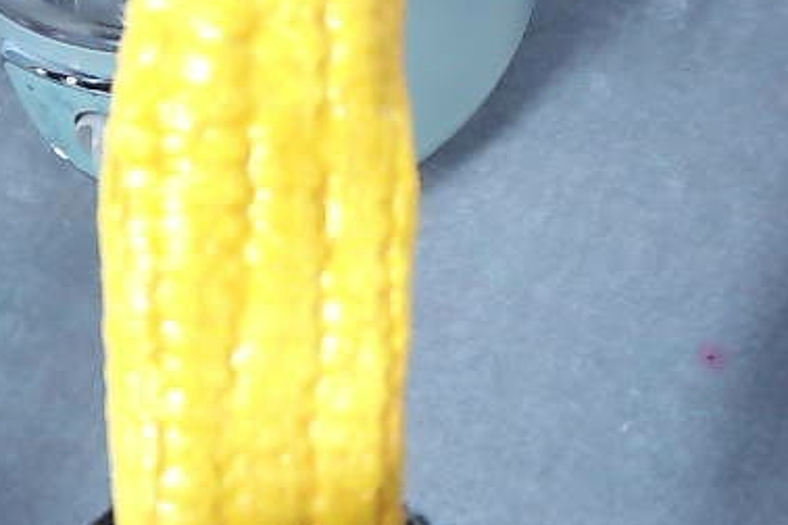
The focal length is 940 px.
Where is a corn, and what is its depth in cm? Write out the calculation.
Position in the image: (257, 332)
Edge pixels: (105, 354), (407, 354)
Span in the image = 407 − 105 = 302 px
Real span ≈ 3.2 cm
Distance = focal length × real span ÷ span in the image = 940 × 3.2 ÷ 302 = 10.0 cm
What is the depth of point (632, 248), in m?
0.40
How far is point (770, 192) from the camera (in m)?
0.40
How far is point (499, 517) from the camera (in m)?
0.37
